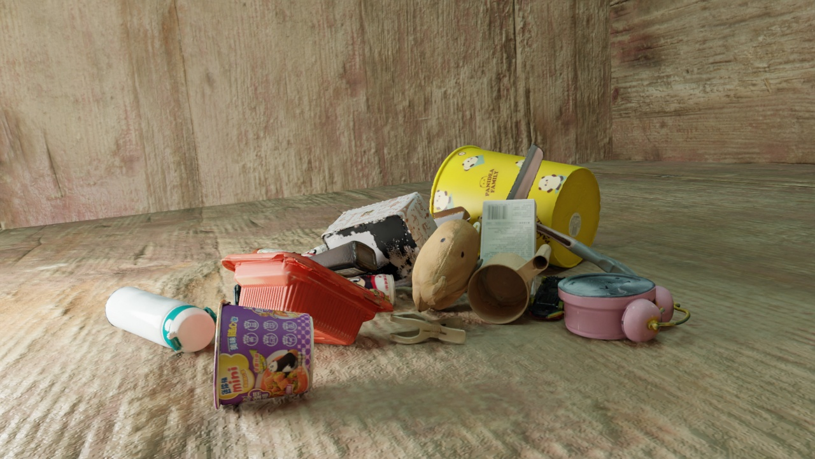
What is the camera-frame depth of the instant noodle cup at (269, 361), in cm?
62.2
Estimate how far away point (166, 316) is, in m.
0.805
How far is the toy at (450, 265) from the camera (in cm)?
79.7
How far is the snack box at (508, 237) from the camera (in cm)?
92.3
